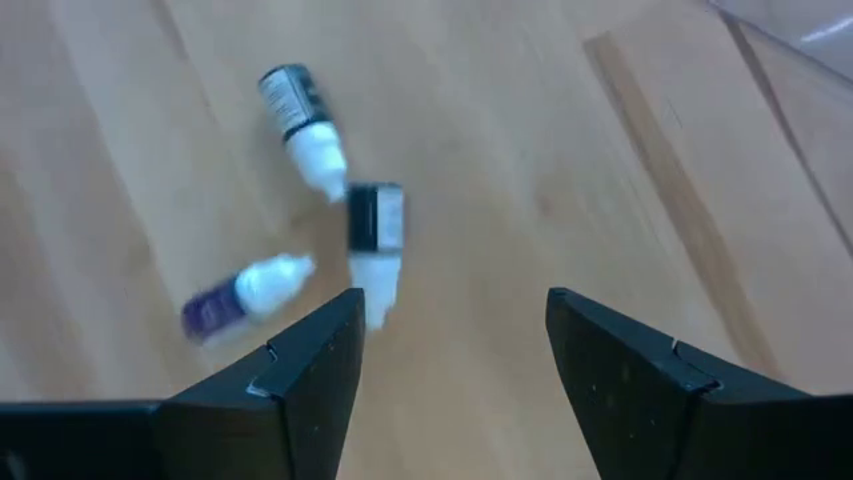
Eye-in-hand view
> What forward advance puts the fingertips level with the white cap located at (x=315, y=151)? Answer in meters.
About 0.06 meters
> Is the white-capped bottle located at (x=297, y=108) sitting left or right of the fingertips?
Left
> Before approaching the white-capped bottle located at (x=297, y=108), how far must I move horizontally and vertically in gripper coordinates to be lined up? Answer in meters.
Left by 0.05 meters; up by 0.05 meters
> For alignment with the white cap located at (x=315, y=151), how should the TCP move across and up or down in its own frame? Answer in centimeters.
Left by 5 centimeters; up by 3 centimeters
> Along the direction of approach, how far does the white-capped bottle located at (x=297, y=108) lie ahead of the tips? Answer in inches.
About 2 inches
